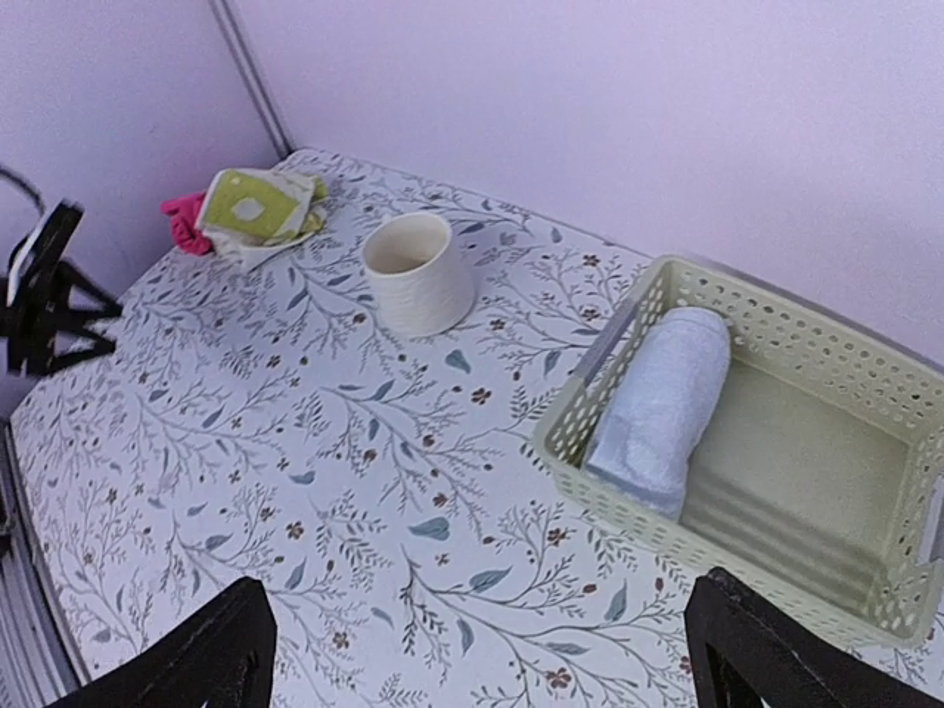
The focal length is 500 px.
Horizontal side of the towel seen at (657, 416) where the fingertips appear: left
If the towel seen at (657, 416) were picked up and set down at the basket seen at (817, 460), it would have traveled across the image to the right.
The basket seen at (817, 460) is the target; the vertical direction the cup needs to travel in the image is down.
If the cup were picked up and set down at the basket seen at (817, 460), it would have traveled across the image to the right.
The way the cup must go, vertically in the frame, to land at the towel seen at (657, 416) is down.
